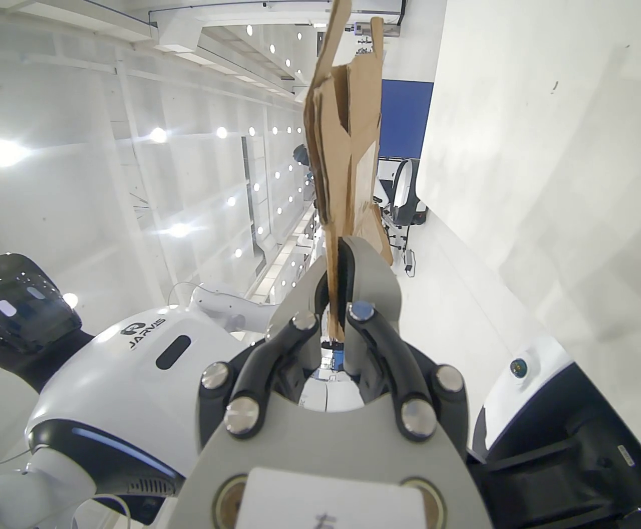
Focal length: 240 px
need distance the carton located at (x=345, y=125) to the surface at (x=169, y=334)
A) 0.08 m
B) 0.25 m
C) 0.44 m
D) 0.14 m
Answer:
C)
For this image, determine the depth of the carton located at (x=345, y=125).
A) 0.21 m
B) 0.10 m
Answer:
B)
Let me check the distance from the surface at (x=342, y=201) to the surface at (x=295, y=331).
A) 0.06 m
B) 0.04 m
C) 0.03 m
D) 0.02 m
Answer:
A)
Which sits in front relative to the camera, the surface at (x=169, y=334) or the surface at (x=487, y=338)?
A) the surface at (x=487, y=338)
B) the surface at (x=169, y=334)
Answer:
B)
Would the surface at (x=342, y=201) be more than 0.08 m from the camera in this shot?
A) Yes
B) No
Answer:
A)
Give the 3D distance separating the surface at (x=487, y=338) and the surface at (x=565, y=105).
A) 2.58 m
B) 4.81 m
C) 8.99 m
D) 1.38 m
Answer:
D)
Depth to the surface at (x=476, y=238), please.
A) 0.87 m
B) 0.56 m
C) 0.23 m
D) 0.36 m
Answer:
D)
